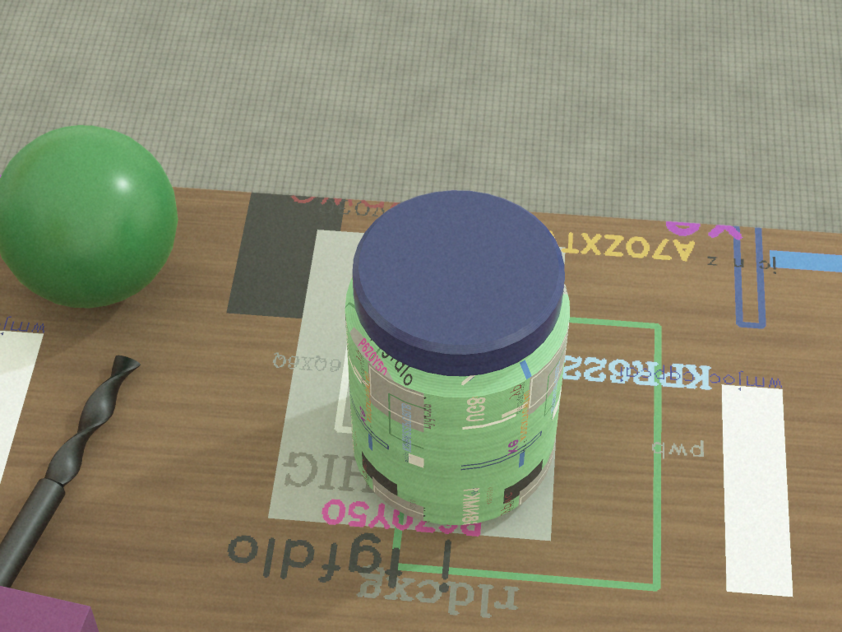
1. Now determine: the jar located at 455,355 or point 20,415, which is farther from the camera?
point 20,415
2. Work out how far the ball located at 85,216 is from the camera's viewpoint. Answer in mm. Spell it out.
five hundred seventy-five millimetres
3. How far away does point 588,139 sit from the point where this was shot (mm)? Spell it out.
one thousand nine hundred eighty millimetres
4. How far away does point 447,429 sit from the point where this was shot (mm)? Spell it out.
five hundred fifteen millimetres
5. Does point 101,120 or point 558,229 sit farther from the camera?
point 101,120
